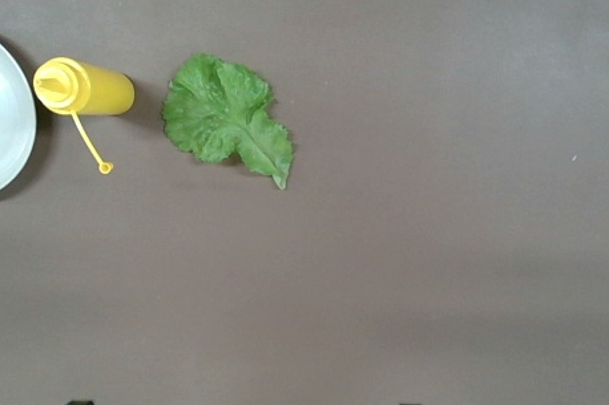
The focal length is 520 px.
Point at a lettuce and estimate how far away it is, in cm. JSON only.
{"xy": [216, 114], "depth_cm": 56.6}
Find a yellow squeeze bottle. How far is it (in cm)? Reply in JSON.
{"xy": [73, 88], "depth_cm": 43.0}
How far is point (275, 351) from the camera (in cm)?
64.3
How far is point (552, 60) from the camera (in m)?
0.561
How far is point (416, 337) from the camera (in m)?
0.636
